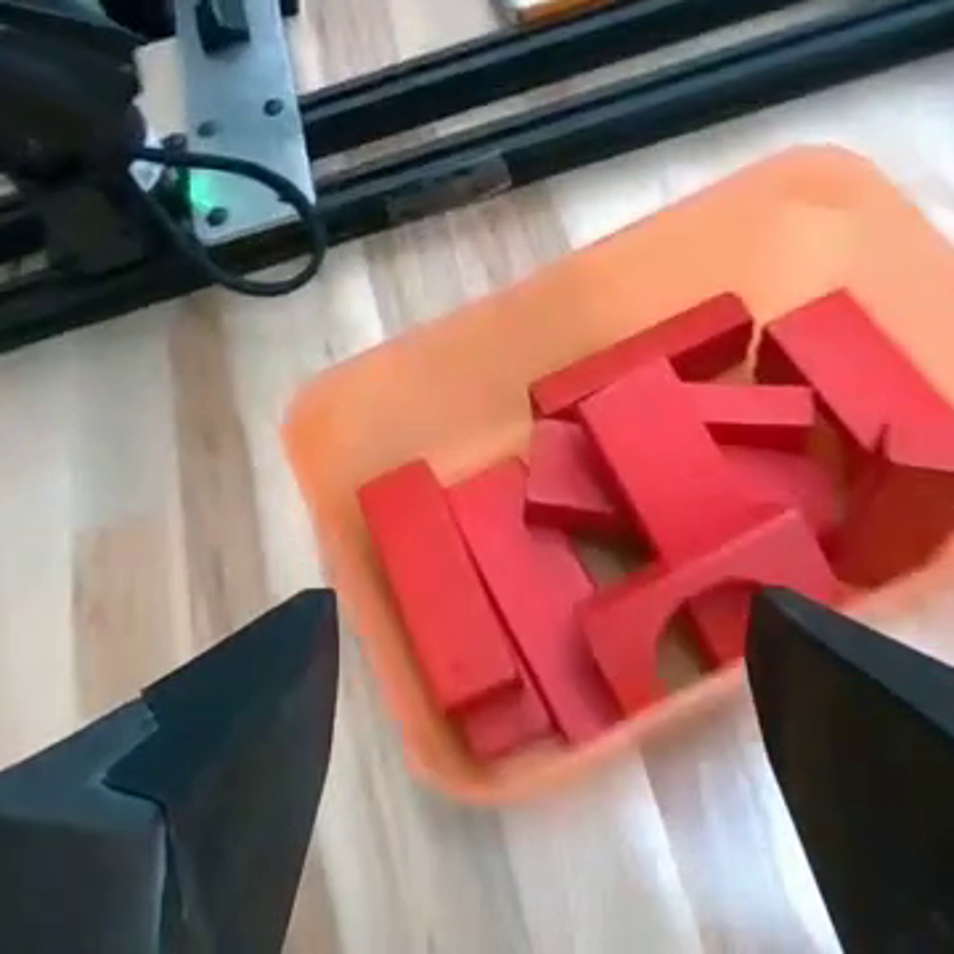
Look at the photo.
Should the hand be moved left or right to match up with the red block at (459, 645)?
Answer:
left
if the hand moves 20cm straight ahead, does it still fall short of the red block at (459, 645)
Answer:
no
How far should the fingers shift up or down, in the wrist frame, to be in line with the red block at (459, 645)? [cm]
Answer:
down by 7.0cm
